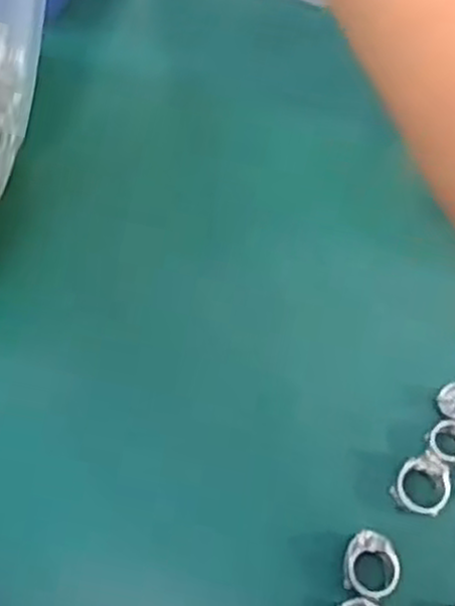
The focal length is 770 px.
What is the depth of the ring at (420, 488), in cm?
40.9
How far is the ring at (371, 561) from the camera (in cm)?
38.8
